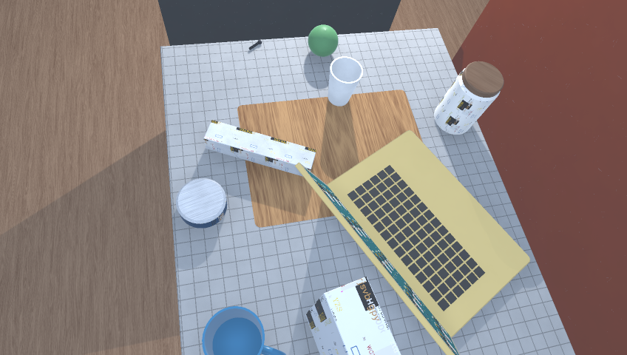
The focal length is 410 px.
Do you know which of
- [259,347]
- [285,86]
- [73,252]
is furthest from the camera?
[73,252]

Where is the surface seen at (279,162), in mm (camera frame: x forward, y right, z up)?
(764, -62, 28)

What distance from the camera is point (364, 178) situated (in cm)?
79.3

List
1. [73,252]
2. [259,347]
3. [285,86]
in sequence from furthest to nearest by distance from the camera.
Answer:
[73,252] > [285,86] > [259,347]

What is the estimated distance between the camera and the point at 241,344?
2.137ft

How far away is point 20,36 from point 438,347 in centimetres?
182.3

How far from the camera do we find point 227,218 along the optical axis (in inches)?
29.10

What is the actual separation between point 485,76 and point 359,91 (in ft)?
0.839

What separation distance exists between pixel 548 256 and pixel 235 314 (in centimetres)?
68.7

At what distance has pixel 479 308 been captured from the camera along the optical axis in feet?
2.343

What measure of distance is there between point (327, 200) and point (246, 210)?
0.239 m

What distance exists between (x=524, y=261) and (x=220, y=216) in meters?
0.562

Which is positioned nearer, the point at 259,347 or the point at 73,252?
the point at 259,347

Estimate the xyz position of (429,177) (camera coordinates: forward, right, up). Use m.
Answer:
(0.812, 0.229, -0.001)

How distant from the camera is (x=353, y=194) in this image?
2.545ft

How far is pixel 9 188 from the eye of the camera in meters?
1.342

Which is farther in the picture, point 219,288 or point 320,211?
point 320,211

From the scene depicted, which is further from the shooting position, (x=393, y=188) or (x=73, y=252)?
(x=73, y=252)

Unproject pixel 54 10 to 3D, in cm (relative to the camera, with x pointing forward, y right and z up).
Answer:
(166.7, -105.1, 67.6)

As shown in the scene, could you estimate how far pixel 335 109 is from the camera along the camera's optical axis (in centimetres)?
86.7

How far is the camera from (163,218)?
1364 millimetres

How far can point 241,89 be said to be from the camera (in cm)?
86.0

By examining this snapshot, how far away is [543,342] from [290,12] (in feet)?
3.256
